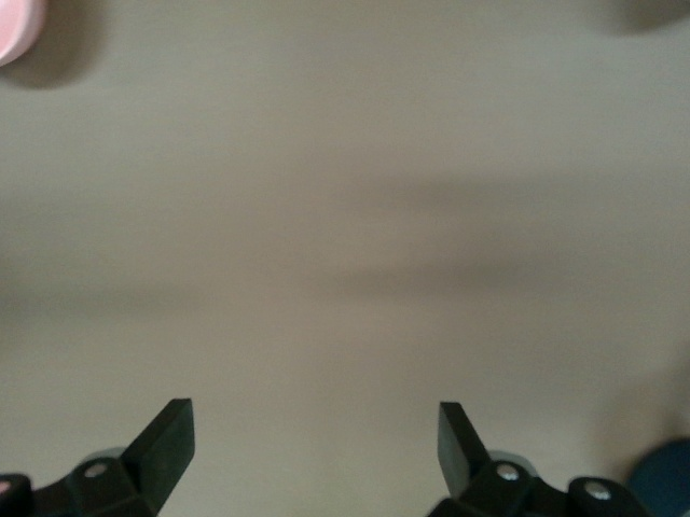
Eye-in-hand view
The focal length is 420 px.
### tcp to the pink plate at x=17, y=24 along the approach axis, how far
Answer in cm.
18.8

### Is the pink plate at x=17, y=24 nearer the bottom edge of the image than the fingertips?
no

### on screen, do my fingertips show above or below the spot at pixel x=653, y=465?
above

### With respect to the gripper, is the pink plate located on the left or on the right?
left

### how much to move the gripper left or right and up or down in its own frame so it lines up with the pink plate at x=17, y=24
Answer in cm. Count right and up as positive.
[-24.3, 22.3]

